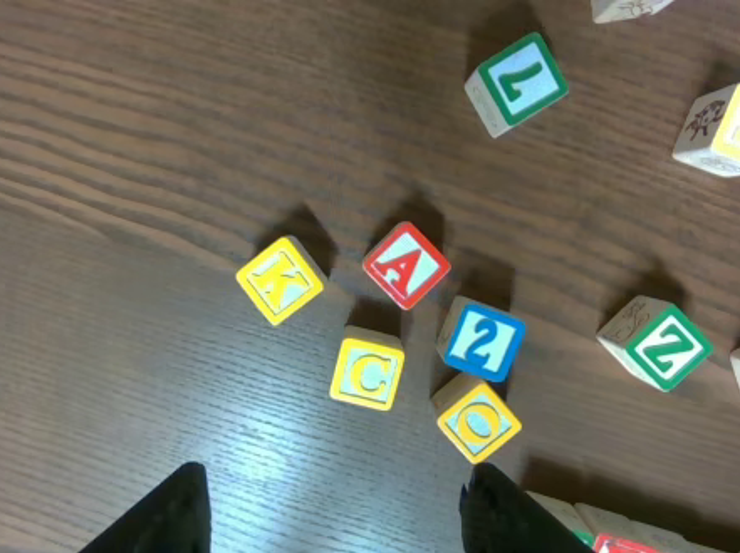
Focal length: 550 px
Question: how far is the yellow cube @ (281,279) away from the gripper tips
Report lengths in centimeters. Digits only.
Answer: 16.0

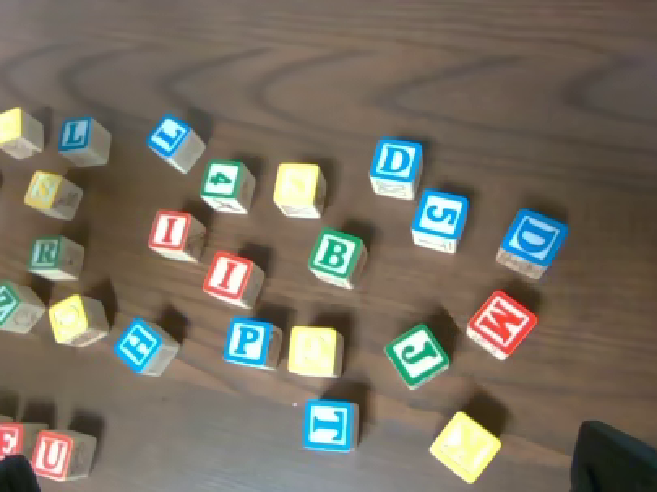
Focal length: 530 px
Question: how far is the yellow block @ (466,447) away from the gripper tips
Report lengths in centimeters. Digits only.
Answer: 24.2

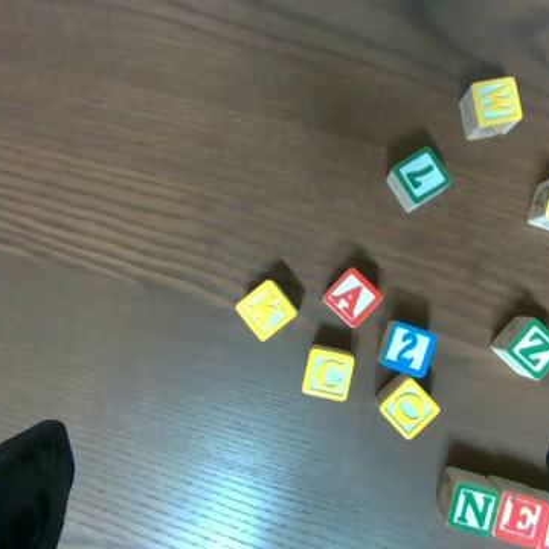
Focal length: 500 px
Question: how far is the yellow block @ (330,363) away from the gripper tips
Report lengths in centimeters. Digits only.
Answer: 23.0

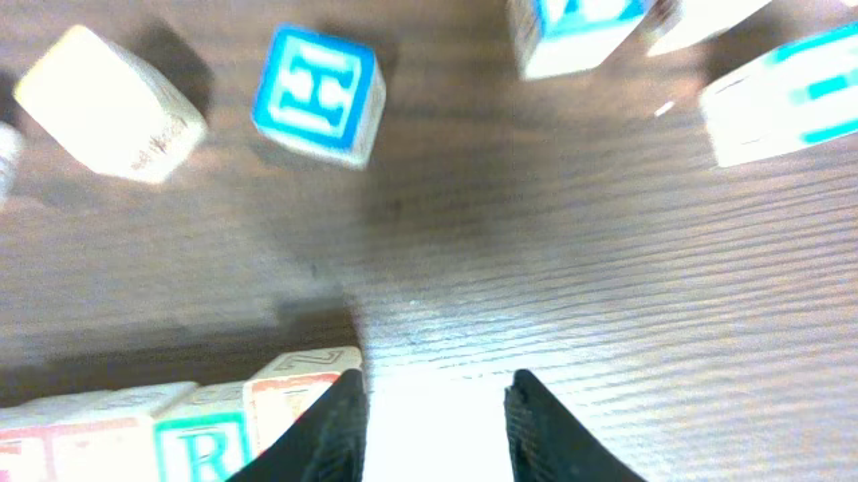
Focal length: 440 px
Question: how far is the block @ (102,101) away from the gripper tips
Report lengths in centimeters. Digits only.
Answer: 12.7

